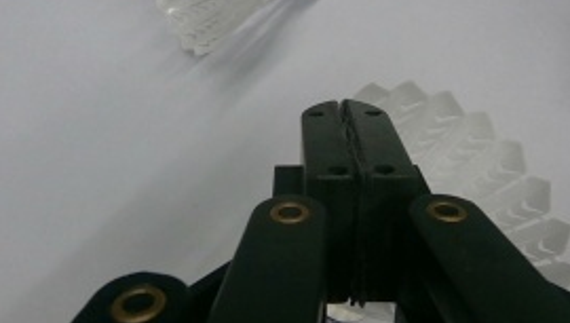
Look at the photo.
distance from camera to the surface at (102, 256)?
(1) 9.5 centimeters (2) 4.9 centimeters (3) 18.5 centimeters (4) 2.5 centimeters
3
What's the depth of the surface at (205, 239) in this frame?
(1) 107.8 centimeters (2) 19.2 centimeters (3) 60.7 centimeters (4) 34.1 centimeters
2
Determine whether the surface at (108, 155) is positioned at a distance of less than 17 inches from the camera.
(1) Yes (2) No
1
